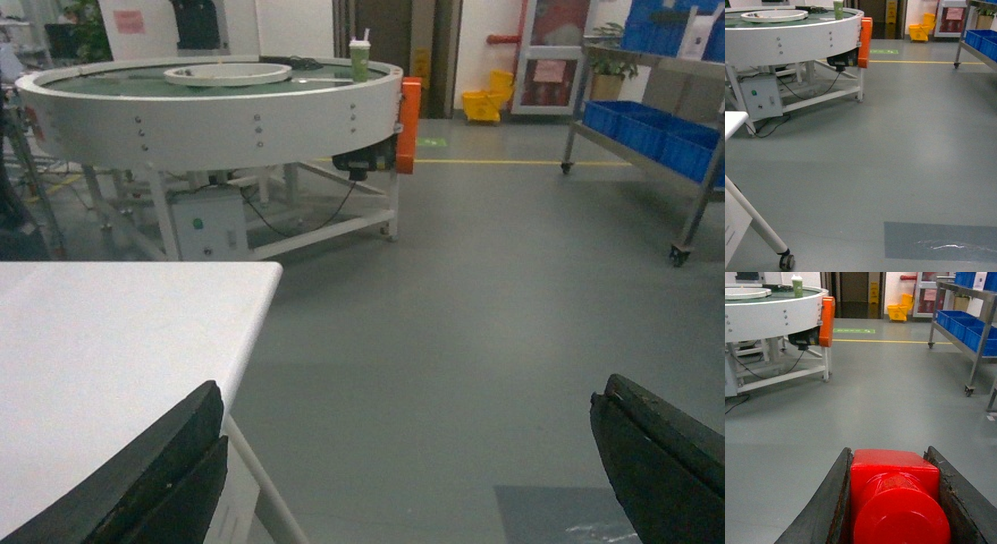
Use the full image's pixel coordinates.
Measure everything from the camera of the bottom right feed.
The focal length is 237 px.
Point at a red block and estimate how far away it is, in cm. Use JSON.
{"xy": [893, 497], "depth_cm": 6.4}
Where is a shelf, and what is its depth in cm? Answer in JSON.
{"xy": [977, 350], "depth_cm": 219.1}
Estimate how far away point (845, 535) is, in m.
0.062
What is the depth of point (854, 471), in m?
0.081
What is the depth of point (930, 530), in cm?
6.2
